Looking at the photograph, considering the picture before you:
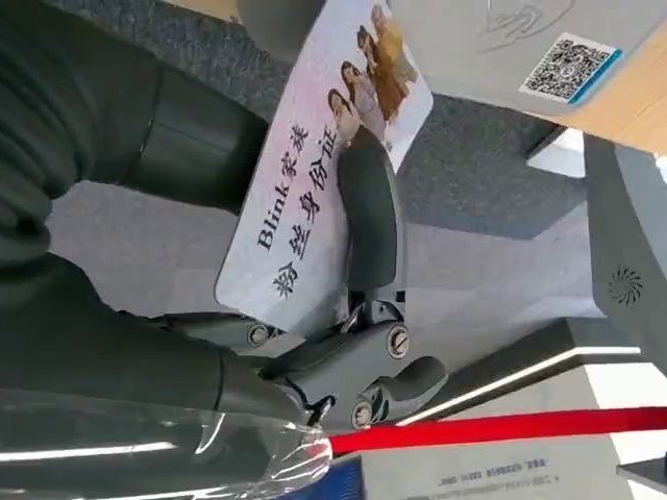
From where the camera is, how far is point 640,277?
3.475ft

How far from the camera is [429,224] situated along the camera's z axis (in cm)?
164.2

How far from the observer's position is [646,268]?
104.7 centimetres

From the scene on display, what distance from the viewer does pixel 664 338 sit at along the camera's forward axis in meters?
0.984

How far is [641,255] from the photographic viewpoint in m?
1.063

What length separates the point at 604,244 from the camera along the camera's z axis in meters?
1.173
